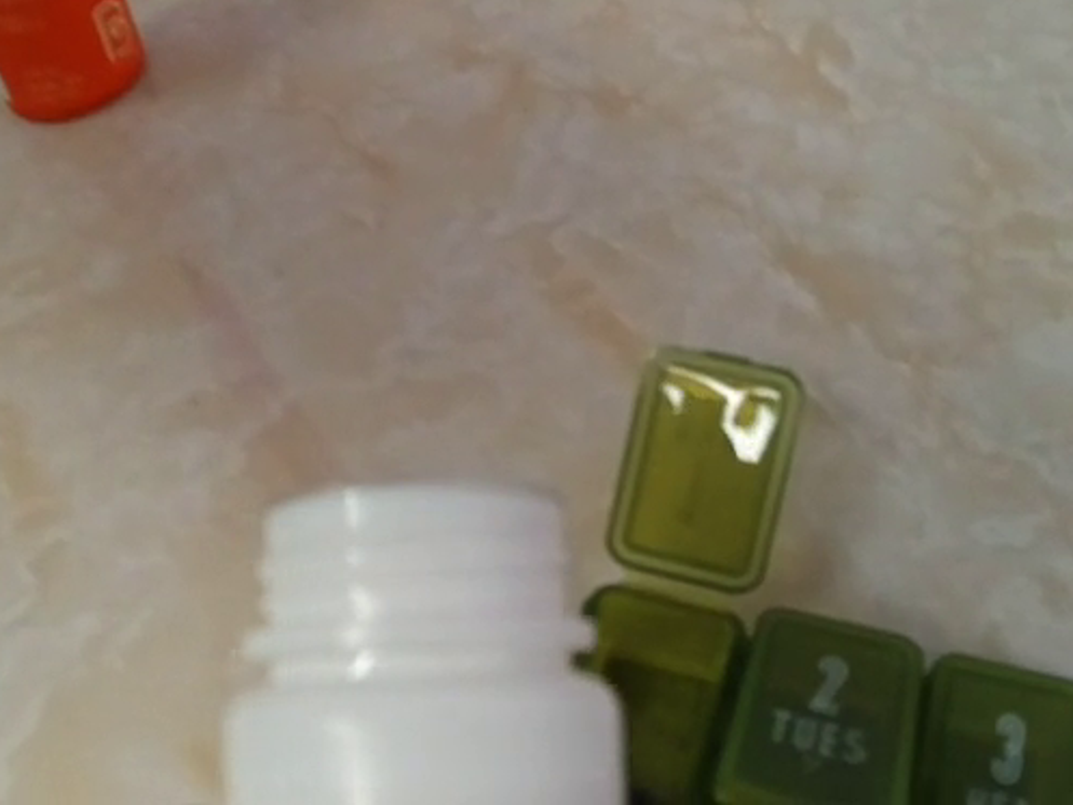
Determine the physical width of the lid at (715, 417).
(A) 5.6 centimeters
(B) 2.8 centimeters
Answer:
B
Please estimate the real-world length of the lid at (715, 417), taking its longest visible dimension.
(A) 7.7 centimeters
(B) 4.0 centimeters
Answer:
B
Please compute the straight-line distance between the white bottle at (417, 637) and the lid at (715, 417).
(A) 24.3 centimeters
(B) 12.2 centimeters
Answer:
B
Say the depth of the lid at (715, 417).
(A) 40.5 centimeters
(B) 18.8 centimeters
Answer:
B
